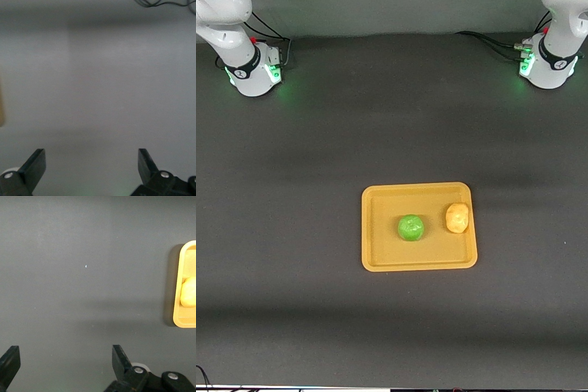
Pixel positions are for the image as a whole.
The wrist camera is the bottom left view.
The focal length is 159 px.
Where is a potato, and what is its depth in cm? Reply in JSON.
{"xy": [192, 292], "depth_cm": 45.6}
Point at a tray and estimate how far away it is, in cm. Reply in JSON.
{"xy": [189, 321], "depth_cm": 50.2}
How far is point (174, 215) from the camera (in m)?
0.456
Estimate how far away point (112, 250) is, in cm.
48.4
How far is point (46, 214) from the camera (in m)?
0.471
